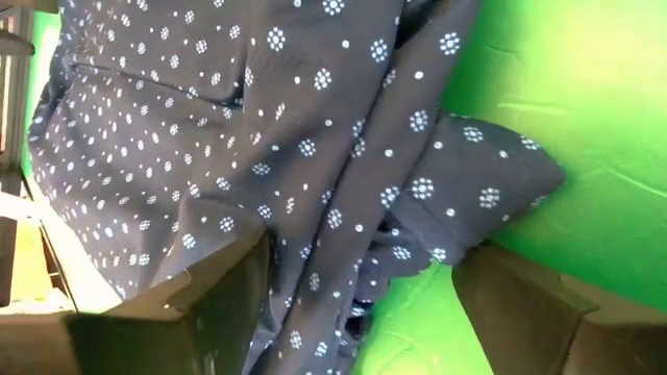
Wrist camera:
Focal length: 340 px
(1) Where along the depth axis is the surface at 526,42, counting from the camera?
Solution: Maybe 91mm.
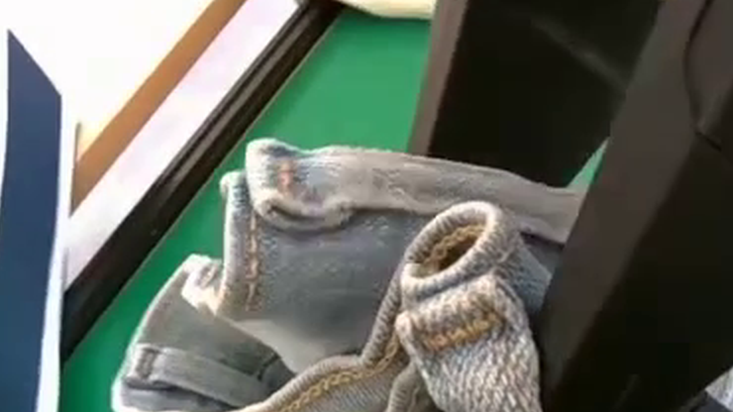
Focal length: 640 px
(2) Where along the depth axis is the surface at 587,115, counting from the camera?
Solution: Maybe 102mm.
